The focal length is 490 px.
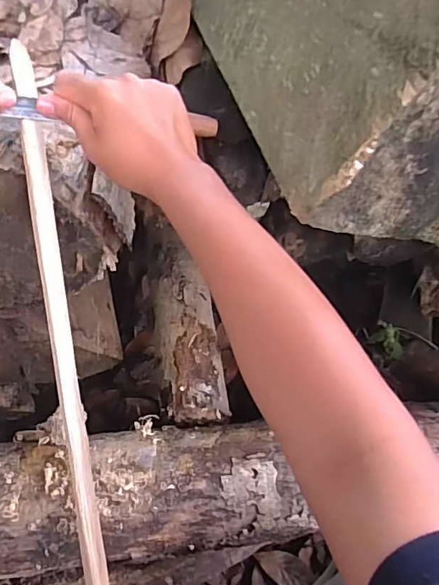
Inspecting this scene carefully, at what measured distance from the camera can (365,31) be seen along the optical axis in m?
0.381

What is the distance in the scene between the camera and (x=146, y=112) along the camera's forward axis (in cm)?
42.2

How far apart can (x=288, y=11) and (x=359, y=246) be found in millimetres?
372

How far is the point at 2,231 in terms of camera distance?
50.4 cm

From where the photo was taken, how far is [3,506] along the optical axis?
55.4 cm

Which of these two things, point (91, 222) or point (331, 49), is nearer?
point (331, 49)

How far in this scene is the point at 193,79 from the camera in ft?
2.003

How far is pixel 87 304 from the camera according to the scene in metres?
0.868

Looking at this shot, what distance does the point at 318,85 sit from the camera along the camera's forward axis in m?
0.411

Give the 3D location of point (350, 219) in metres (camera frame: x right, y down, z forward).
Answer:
(0.106, -0.056, 0.421)

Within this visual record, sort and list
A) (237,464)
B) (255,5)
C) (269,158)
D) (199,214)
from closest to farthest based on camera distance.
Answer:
(199,214) → (269,158) → (255,5) → (237,464)

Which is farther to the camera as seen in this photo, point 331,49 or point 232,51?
point 232,51

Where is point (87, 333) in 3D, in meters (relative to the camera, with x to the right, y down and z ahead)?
(-0.229, 0.077, 0.826)

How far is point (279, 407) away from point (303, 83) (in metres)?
0.263

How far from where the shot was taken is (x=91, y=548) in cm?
40.1

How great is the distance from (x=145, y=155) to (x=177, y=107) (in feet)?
0.197

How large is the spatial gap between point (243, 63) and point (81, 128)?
167 mm

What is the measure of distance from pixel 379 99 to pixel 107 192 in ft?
0.825

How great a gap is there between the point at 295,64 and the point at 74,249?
0.256 metres

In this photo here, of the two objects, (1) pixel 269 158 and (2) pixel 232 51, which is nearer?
(1) pixel 269 158

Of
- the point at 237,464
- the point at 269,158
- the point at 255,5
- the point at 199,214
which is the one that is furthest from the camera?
the point at 237,464

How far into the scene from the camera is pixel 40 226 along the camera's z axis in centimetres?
43.2

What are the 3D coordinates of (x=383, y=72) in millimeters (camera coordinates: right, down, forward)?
(109, -142, 361)
